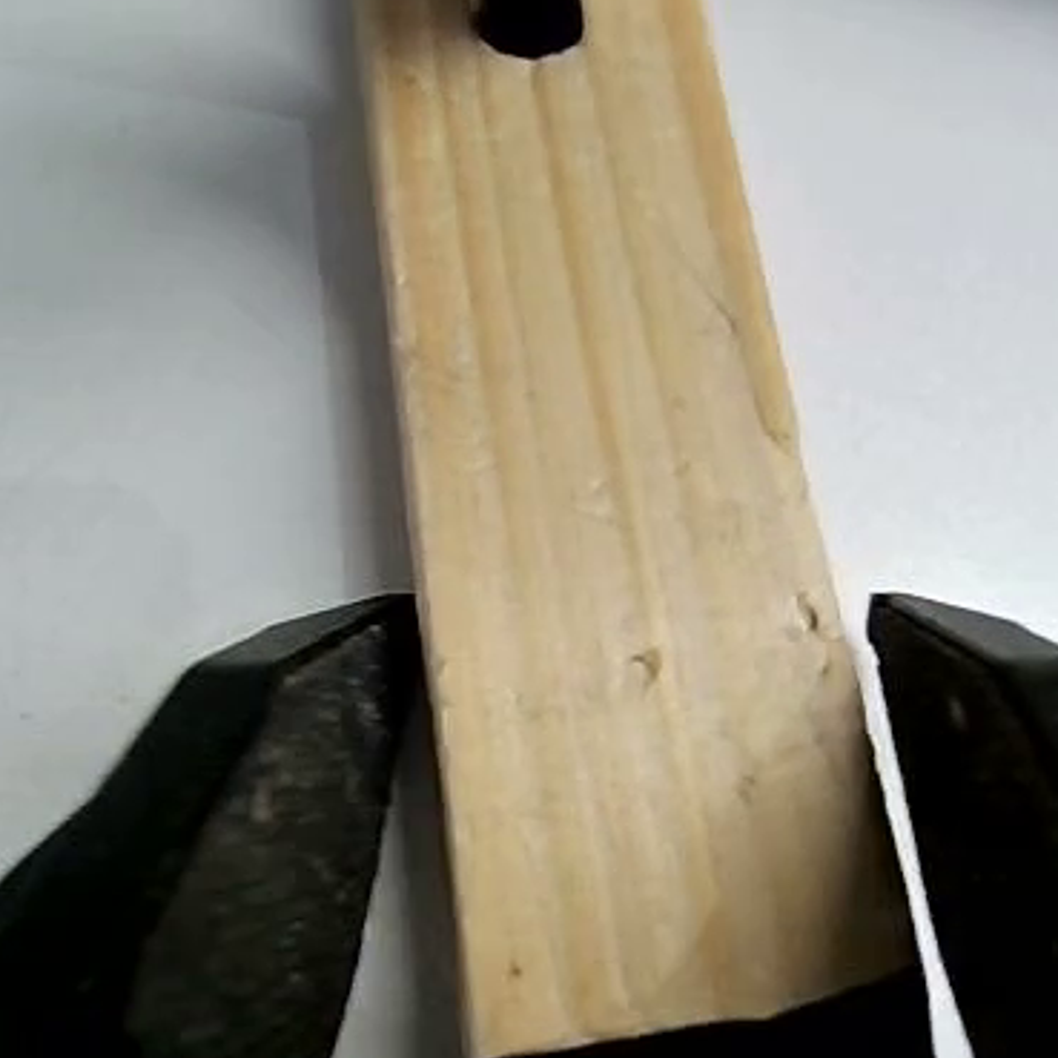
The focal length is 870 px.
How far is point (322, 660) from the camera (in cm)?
7.5
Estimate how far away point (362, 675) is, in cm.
8.2
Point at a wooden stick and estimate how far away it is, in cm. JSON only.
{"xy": [666, 827], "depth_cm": 8.3}
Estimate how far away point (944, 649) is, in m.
0.077
